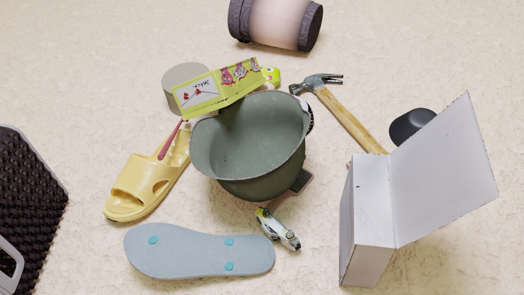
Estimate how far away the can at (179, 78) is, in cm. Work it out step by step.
Opposite edges: (203, 64), (172, 112)
Real size across the line of sight: about 14.5 cm
Size in the image = sqrt((203 - 172)^2 + (112 - 64)^2) = 57 px
Focal length: about 380 px
Depth = focal length * real size / size in the image = 380 * 14.5 / 57 = 96.7 cm
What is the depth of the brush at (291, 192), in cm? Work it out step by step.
Opposite edges: (310, 172), (270, 213)
Real size across the line of sight: about 11.6 cm
Size in the image = sqrt((310 - 270)^2 + (213 - 172)^2) = 57 px
Depth = focal length * real size / size in the image = 380 * 11.6 / 57 = 77.3 cm
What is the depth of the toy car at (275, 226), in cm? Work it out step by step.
Opposite edges: (255, 210), (299, 248)
Real size across the line of sight: about 10.6 cm
Size in the image = sqrt((299 - 255)^2 + (248 - 210)^2) = 58 px
Depth = focal length * real size / size in the image = 380 * 10.6 / 58 = 69.4 cm
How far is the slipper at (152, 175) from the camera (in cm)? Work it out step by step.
Opposite edges: (182, 128), (115, 221)
Real size across the line of sight: about 24.1 cm
Size in the image = sqrt((182 - 115)^2 + (221 - 128)^2) = 115 px
Depth = focal length * real size / size in the image = 380 * 24.1 / 115 = 79.6 cm
